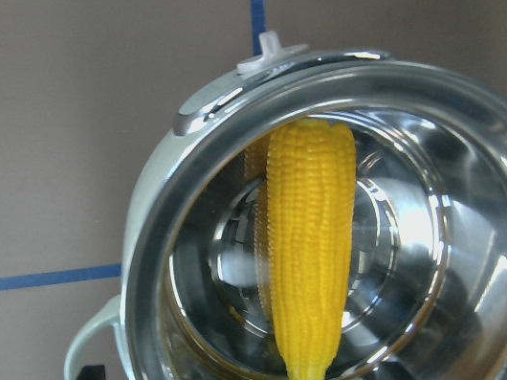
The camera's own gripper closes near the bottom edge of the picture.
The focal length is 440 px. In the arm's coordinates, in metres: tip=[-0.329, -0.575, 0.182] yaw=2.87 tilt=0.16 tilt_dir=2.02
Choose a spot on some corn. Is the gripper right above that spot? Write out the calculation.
Corn: pixel (312, 153)
Spot straight below the gripper: (200, 257)
Error right in the picture ≈ 0.057 m
Error up in the picture ≈ 0.071 m
Picture right, in the arm's axes = (cos(yaw), sin(yaw)) = (cos(2.87), sin(2.87)) = (-0.963, 0.268)
Picture up, in the arm's axes = (-sin(yaw), cos(yaw)) = (-0.268, -0.963)
Move = error right × picture right + error up × picture up = 0.057 × (-0.963, 0.268) + 0.071 × (-0.268, -0.963) = (-0.074, -0.053) m
Goal = tip + move = (-0.329, -0.575) + (-0.074, -0.053) = (-0.403, -0.628) m
Distance to move = √((-0.074)² + (-0.053)²) = 0.091 m
Lined up (within 0.02 m)? 0.091 ≥ 0.02, so no
